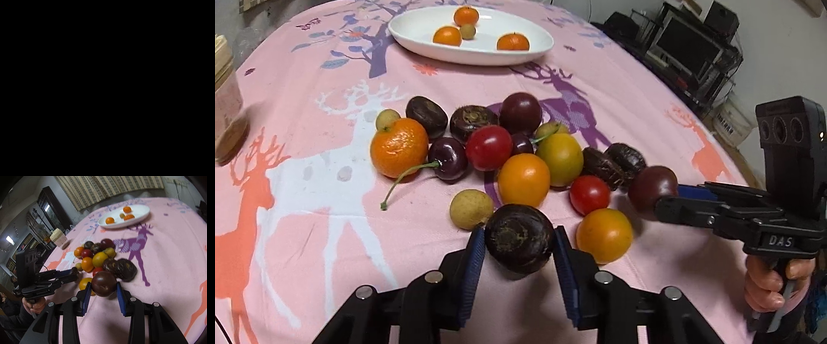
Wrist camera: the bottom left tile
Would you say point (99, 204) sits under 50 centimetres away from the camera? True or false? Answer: false
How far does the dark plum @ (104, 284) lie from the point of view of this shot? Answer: Approximately 10.6 centimetres.
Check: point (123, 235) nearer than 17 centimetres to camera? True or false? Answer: false
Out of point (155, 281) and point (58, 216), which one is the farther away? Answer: Point (58, 216) is the farther one.
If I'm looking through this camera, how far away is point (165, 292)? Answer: It's roughly 9.6 centimetres from the lens.
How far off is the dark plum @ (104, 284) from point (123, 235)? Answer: Looks like 18.8 centimetres.
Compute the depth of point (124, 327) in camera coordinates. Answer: The camera is 9.3 centimetres from point (124, 327).
